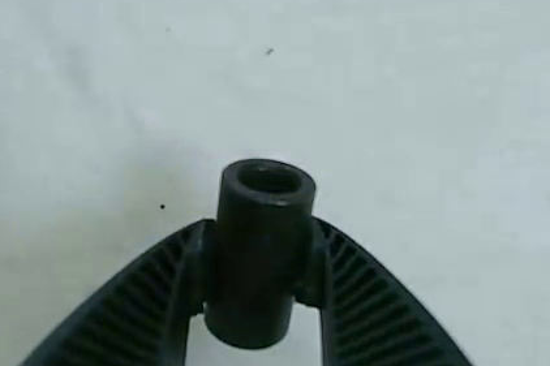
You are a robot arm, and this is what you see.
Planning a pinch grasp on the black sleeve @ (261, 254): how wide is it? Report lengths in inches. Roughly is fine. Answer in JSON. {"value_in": 1}
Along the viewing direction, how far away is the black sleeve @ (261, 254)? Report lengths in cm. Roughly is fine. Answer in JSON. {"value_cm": 12}
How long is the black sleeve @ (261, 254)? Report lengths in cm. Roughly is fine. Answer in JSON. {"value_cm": 4}
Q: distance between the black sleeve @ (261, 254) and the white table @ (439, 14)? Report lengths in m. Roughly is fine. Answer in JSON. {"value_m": 0.09}
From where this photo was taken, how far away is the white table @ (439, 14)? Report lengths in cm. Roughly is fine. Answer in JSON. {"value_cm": 16}
